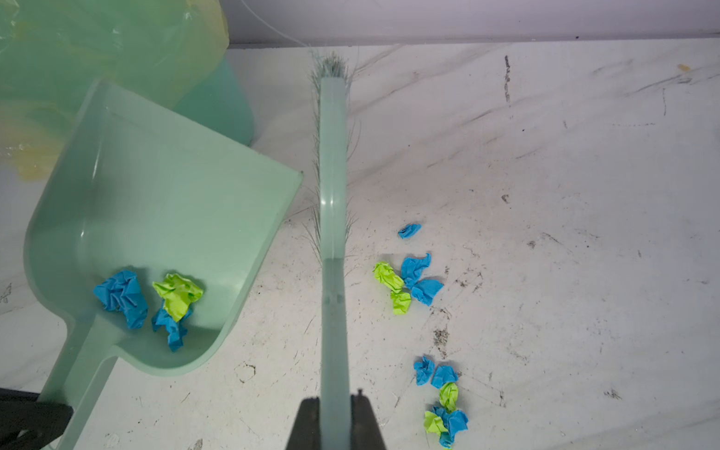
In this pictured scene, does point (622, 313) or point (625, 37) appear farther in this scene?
point (625, 37)

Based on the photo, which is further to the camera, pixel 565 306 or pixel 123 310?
pixel 565 306

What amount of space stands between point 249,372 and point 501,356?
10.49 inches

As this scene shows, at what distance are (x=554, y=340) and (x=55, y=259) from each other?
0.423 meters

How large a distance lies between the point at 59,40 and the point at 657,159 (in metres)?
0.568

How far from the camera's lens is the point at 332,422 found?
7.6 centimetres

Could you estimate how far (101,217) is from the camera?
19.4cm

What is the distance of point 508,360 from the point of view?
32.3cm

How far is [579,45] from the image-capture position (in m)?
0.445

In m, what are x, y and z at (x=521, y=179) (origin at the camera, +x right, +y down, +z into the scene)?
(0.187, -0.050, 0.388)

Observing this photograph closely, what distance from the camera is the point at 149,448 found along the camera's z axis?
0.311m

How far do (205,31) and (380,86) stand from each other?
24.2 cm

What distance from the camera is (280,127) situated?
43.8cm

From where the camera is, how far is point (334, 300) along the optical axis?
4.24 inches

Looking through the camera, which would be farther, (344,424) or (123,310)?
(123,310)

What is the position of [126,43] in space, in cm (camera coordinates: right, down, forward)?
(-17.6, -12.8, 22.2)

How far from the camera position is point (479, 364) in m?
0.323

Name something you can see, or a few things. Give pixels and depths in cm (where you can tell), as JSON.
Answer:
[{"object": "mint-green dustpan", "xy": [153, 235], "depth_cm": 18.8}, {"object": "green-lined waste bin", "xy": [37, 53], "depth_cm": 18.9}, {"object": "matching brush", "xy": [333, 183]}]
